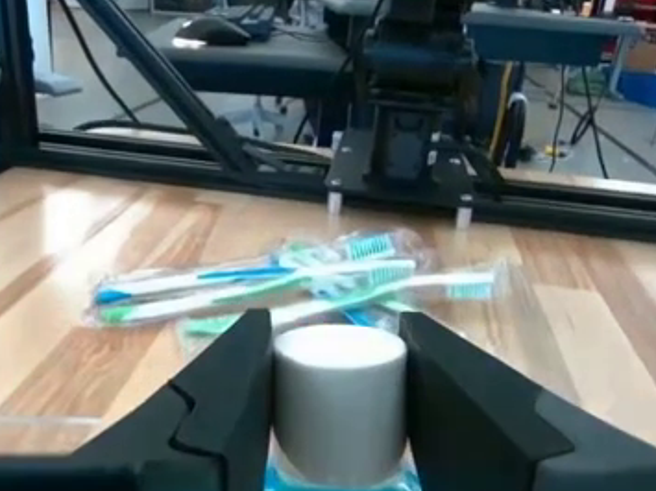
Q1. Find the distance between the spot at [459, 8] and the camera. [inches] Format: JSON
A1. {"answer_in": 17.8}

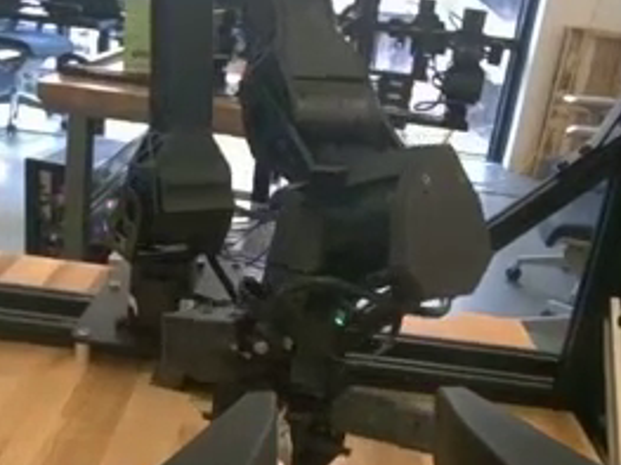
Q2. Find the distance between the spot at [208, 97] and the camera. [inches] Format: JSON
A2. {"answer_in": 23.1}

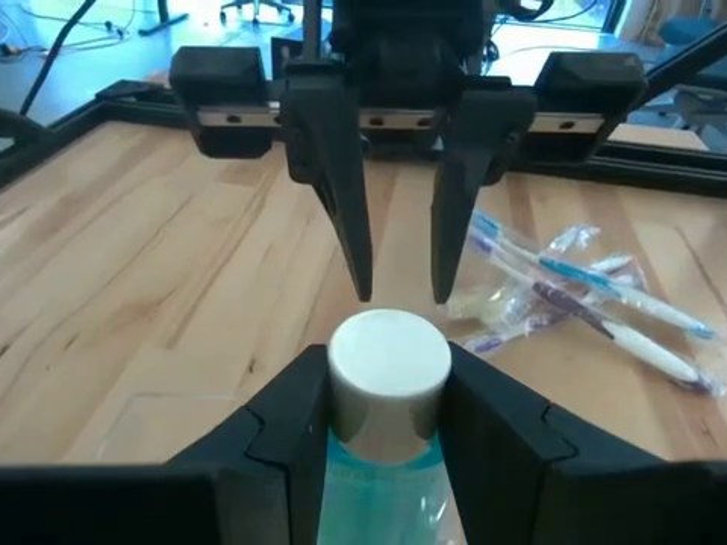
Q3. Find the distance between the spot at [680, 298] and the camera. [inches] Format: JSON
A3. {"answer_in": 15.0}

